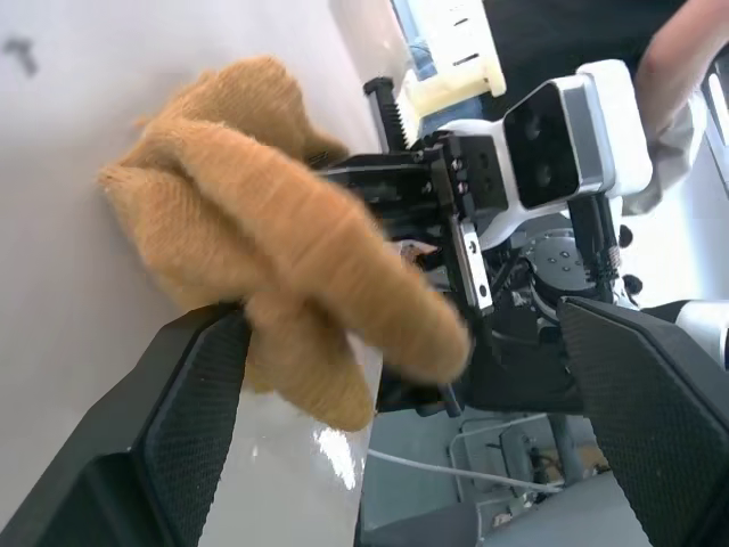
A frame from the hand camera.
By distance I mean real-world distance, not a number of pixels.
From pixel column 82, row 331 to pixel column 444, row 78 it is 0.397 metres.
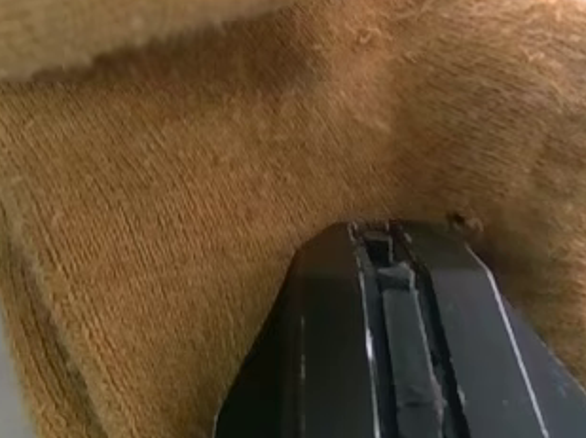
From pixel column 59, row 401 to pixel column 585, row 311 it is 0.061 metres.
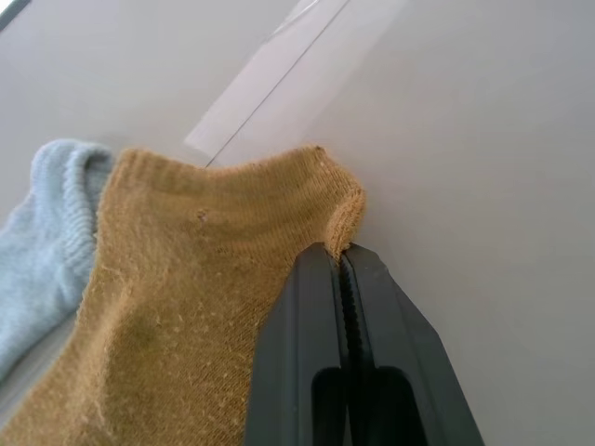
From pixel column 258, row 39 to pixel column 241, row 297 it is 0.143 metres.
